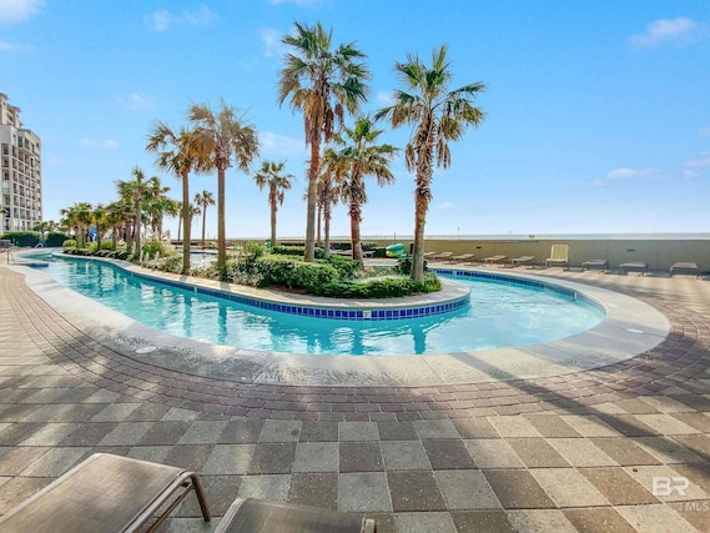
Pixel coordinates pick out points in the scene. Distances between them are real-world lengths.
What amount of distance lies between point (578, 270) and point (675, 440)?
700 inches

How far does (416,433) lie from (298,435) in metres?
1.07

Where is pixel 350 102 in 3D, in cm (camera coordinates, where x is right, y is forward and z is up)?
(-24, 1359, 661)

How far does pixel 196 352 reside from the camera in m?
5.18

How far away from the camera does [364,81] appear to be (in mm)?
13516

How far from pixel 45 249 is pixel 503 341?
63.5 m

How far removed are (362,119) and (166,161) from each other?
10.6 m

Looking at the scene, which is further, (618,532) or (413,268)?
(413,268)

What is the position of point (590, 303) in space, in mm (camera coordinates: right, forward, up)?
(7199, 10731, -1140)

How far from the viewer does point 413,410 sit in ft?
11.7

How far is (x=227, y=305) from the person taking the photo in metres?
11.4

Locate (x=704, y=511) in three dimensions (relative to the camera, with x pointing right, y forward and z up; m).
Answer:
(2.25, 2.30, -1.58)

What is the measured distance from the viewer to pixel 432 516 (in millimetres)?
2200

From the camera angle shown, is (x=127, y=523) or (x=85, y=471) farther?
(x=85, y=471)

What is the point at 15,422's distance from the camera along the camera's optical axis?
311cm

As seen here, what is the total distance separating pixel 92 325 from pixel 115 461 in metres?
6.19

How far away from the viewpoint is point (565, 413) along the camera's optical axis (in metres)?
3.56

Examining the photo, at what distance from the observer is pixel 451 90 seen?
449 inches

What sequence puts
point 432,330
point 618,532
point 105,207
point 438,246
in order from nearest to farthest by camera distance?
point 618,532
point 432,330
point 438,246
point 105,207

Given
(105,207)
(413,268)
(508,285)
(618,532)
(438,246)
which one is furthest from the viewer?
(105,207)

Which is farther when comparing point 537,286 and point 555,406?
point 537,286

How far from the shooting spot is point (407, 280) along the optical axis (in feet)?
38.7

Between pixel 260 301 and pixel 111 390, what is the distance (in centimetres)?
681
